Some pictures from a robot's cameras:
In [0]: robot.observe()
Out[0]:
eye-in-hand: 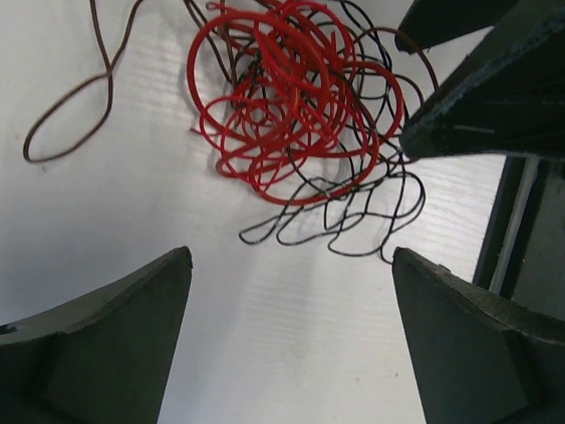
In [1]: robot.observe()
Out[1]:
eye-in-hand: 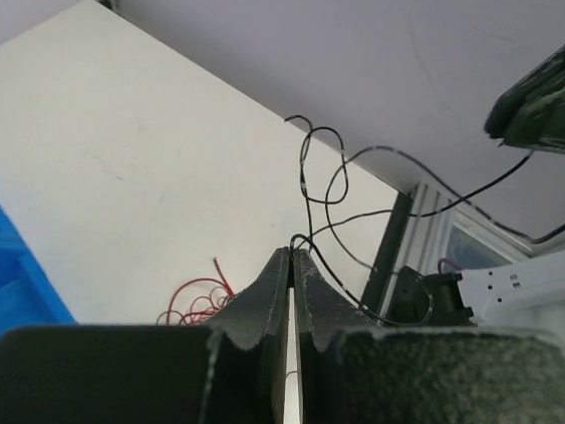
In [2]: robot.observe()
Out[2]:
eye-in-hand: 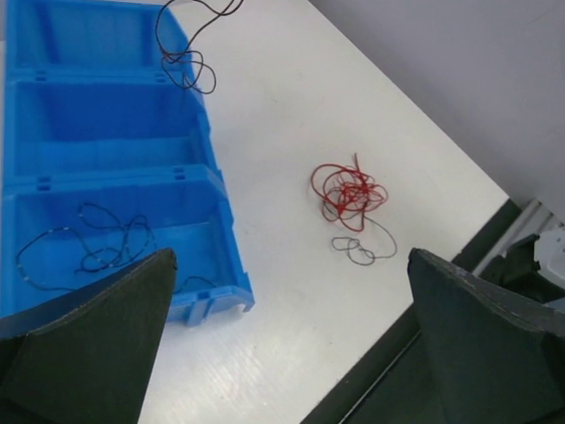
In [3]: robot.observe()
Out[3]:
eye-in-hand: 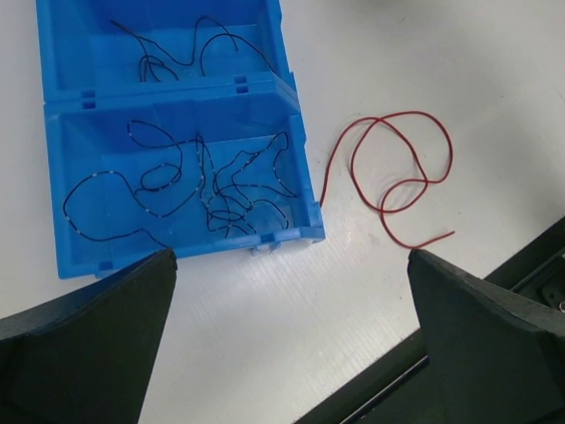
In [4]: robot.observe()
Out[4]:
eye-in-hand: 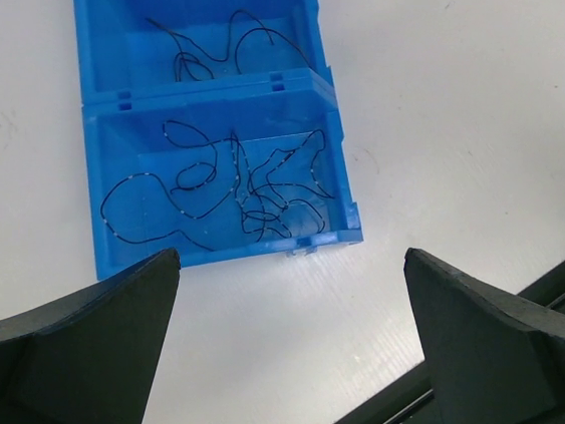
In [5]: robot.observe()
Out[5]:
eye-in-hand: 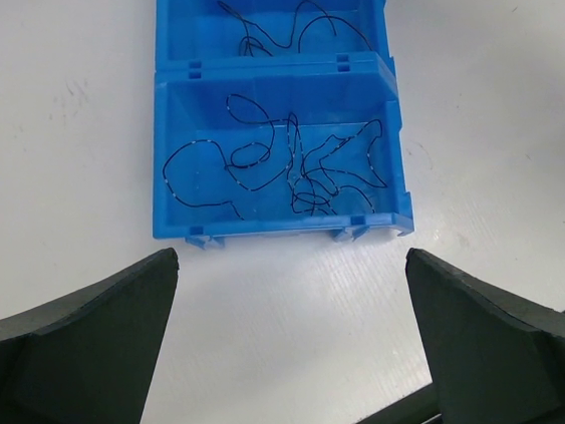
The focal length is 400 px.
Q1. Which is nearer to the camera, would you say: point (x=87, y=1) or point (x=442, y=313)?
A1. point (x=442, y=313)

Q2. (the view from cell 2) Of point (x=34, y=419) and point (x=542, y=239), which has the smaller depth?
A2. point (x=34, y=419)

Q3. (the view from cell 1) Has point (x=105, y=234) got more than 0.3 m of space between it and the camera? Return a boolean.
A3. true

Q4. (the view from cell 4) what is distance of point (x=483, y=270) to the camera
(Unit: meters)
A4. 0.446 m

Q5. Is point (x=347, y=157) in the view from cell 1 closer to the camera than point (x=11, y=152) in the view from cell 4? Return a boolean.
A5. false

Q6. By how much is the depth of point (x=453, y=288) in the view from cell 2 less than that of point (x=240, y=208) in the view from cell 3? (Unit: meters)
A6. 0.347 m

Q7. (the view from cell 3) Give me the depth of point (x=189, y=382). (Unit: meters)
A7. 0.414 m

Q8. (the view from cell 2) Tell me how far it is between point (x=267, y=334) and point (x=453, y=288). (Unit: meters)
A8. 0.425 m

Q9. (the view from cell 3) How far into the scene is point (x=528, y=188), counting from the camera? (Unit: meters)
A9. 0.513 m

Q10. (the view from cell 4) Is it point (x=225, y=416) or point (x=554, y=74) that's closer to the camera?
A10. point (x=225, y=416)

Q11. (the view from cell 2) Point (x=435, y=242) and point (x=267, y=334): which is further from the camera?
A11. point (x=435, y=242)

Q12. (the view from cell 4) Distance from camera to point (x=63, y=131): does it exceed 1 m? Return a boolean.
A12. false

